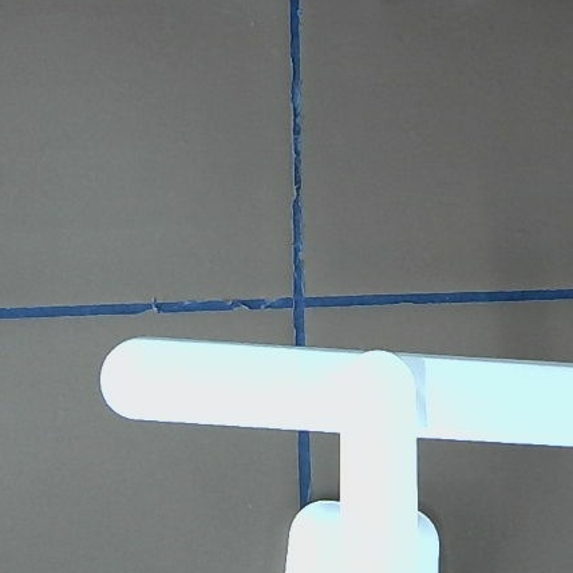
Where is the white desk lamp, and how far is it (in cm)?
(362, 570), 42.5 cm
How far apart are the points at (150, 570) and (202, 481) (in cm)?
7.9
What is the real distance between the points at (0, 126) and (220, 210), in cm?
23.0
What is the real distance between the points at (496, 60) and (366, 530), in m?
0.616
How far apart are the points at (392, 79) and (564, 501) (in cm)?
42.9
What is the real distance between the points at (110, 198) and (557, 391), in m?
0.535
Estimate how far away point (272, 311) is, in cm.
83.1
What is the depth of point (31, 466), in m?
0.770
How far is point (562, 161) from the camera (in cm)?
90.7
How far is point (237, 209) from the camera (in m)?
0.871
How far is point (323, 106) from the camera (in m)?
0.919
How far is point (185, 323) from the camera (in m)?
0.822
